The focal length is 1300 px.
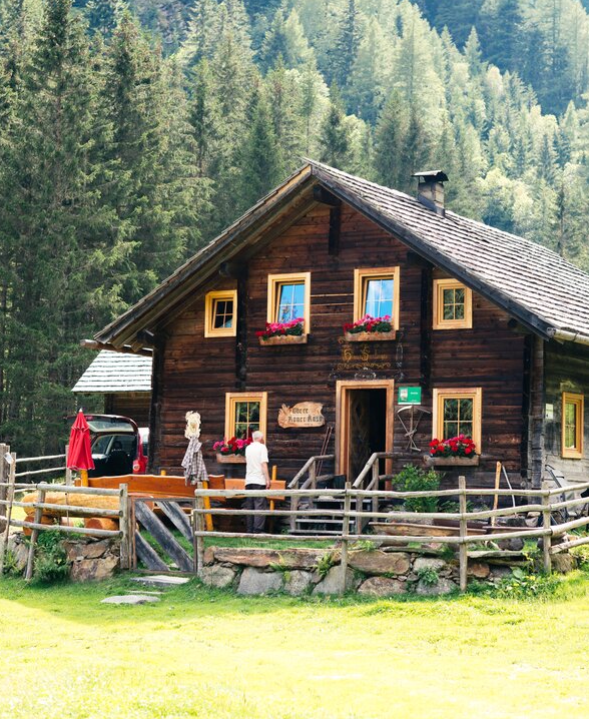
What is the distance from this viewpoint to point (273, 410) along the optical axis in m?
26.1

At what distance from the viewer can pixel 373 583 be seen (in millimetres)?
18176

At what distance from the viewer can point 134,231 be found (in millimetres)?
52145

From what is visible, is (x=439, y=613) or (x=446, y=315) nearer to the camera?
(x=439, y=613)

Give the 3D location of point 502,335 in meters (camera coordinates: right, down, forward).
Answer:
(3.80, -0.43, 23.77)

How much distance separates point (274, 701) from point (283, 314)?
1498 cm

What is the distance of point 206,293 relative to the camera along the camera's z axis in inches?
1068

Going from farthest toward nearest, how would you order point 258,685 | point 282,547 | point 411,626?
point 282,547, point 411,626, point 258,685

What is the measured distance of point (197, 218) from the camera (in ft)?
196

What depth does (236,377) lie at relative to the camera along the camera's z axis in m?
26.6

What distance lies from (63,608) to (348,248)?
1010 cm

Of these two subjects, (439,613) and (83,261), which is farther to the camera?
(83,261)

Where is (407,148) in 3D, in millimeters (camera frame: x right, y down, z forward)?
(6588, -12327, 76053)

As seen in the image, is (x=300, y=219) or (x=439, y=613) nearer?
(x=439, y=613)

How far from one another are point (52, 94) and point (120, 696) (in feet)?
131

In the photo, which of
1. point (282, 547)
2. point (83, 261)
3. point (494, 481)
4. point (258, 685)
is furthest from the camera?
point (83, 261)

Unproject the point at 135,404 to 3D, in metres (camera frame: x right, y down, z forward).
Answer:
(-4.58, 1.28, 37.50)

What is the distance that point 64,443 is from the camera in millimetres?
46028

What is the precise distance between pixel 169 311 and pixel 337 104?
48202 mm

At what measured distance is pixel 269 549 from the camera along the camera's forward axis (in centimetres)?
1903

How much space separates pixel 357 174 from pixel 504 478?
4775 centimetres

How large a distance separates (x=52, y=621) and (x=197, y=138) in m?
51.7

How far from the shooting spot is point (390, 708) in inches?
466
